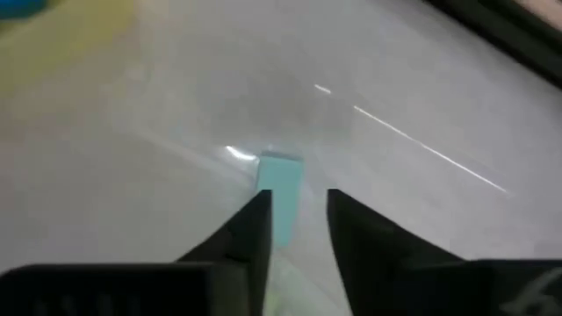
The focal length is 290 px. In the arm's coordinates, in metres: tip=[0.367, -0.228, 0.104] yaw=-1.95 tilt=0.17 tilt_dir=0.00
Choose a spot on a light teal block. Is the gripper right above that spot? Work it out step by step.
Light teal block: at (279, 170)
Where the gripper would land: (302, 151)
Gap right in the image ≈ -0.016 m
Gap up in the image ≈ -0.011 m
Image right, in the arm's axes = (cos(yaw), sin(yaw)) = (cos(-1.95), sin(-1.95)) = (-0.370, -0.929)
Image up, in the arm's axes = (-sin(yaw), cos(yaw)) = (0.929, -0.370)
Move = gap right × image right + gap up × image up = -0.016 × (-0.370, -0.929) + (-0.011) × (0.929, -0.370) = (-0.004, 0.019) m
Goal = tip + move = (0.367, -0.228) + (-0.004, 0.019) = (0.363, -0.209) m
Length of the move = √((-0.004)² + 0.019²) = 0.019 m
Lined up (within 0.02 m)? 0.019 < 0.02, so yes
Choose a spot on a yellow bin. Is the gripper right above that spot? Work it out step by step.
Yellow bin: at (49, 39)
Where the gripper would land: (302, 151)
Gap right in the image ≈ -0.175 m
Gap up in the image ≈ 0.081 m
Image right, in the arm's axes = (cos(yaw), sin(yaw)) = (cos(-1.95), sin(-1.95)) = (-0.370, -0.929)
Image up, in the arm's axes = (-sin(yaw), cos(yaw)) = (0.929, -0.370)
Move = gap right × image right + gap up × image up = -0.175 × (-0.370, -0.929) + 0.081 × (0.929, -0.370) = (0.140, 0.133) m
Goal = tip + move = (0.367, -0.228) + (0.140, 0.133) = (0.507, -0.095) m
Length of the move = √(0.140² + 0.133²) = 0.193 m
Lined up (within 0.02 m)? 0.193 ≥ 0.02, so no
